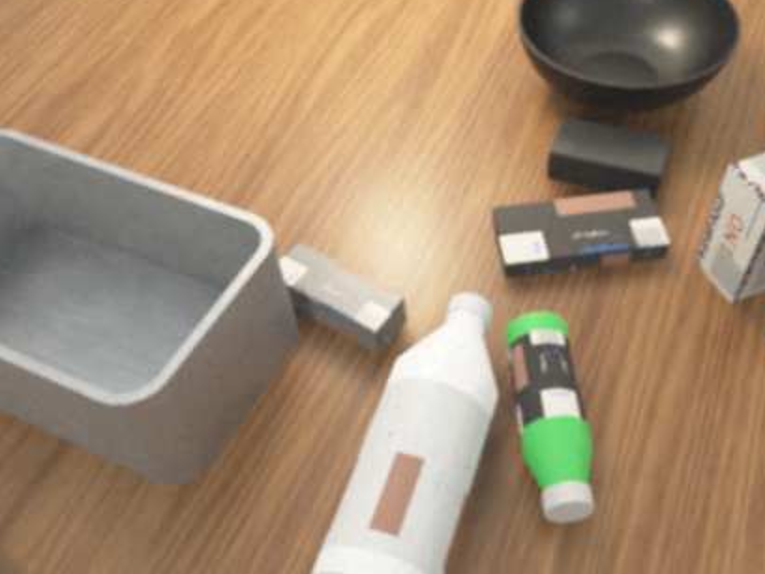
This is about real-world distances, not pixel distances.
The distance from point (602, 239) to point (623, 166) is 7.3 cm.
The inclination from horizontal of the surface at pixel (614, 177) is 89 degrees.
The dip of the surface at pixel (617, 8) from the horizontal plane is 49 degrees.
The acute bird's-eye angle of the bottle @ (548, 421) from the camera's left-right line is 88 degrees.
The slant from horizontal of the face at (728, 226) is 90 degrees.
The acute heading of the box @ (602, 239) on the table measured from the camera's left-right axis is 5 degrees.
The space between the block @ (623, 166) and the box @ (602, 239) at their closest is 0.5 cm.
